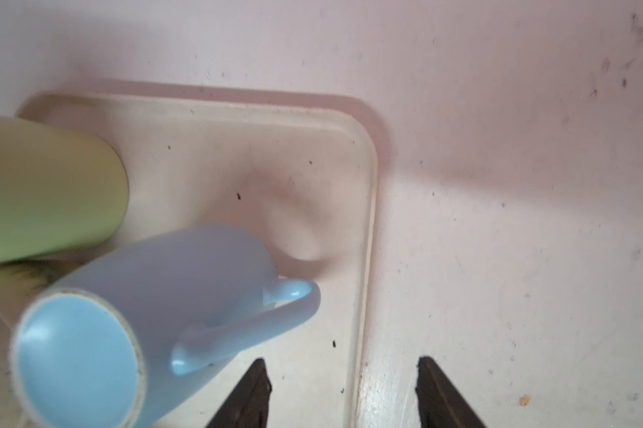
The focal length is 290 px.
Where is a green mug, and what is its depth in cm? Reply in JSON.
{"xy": [33, 182], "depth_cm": 15.2}
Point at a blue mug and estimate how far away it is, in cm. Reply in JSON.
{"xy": [125, 336], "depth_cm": 10.2}
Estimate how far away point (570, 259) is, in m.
0.18
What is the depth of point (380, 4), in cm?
18.9
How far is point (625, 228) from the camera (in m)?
0.18
